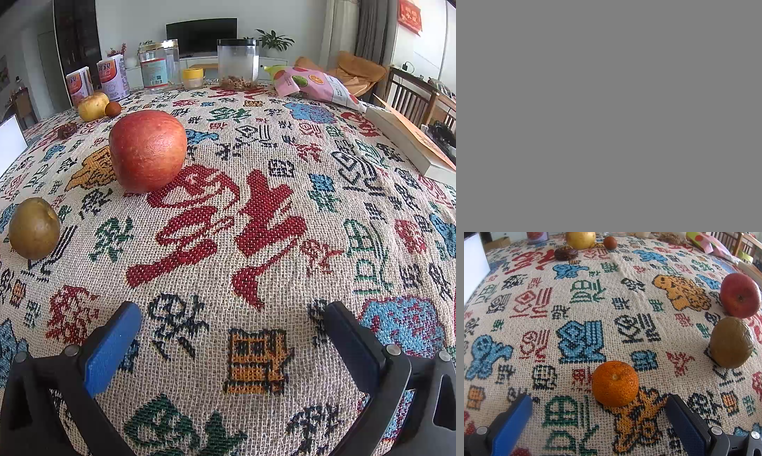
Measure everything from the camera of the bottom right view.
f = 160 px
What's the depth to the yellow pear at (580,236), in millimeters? 265 mm
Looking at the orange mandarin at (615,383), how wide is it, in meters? 0.03 m
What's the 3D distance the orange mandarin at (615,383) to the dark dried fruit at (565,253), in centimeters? 26 cm
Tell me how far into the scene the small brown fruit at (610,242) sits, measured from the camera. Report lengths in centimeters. 28 cm
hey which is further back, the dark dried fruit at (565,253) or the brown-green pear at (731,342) the dark dried fruit
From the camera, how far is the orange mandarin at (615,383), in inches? 4 in
